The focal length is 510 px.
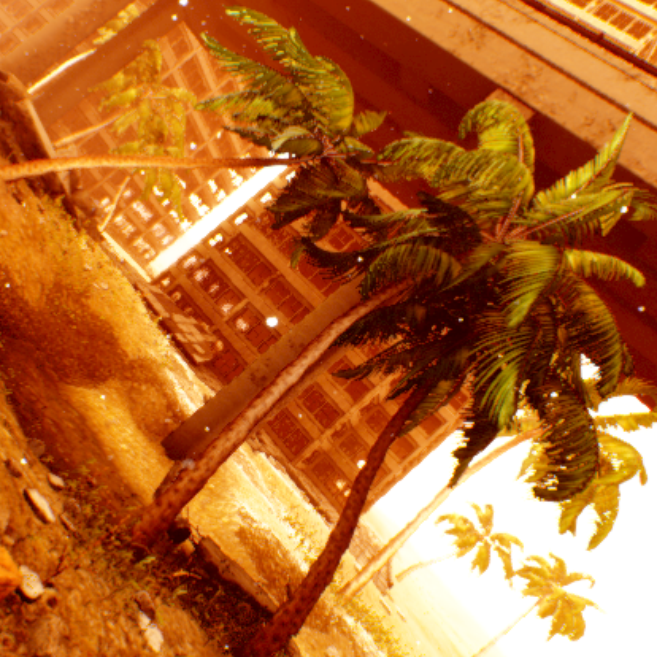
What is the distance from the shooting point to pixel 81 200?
74.7ft

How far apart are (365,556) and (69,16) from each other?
1480 inches

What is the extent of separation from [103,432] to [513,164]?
13299 mm

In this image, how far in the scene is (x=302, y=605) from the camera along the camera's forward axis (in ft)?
28.5

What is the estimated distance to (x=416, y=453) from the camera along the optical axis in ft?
134

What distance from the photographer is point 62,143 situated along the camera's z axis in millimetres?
33033

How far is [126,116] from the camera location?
34781 millimetres

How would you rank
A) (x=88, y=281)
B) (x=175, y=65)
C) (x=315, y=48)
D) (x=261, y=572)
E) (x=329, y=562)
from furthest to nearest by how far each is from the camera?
(x=175, y=65)
(x=315, y=48)
(x=88, y=281)
(x=261, y=572)
(x=329, y=562)

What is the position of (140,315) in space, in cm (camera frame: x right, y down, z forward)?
(-893, -59, 2328)

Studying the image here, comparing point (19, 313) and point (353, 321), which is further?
point (19, 313)

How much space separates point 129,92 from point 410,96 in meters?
18.6

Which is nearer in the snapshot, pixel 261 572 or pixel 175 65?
pixel 261 572

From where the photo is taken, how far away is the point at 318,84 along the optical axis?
39.3 ft

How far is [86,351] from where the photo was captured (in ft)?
59.6

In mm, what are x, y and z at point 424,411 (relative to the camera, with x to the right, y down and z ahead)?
(2543, 2302, 13981)

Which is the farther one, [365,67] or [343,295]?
[365,67]

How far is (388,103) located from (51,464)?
2191cm

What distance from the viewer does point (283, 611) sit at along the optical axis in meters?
8.65

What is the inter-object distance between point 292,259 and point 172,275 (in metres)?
29.8

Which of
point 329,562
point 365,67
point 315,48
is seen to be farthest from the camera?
point 315,48

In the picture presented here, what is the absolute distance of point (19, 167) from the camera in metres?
14.9

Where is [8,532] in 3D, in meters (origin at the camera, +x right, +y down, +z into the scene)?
(-2.99, 1.91, 4.43)

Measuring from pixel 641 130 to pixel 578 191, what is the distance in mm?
8098
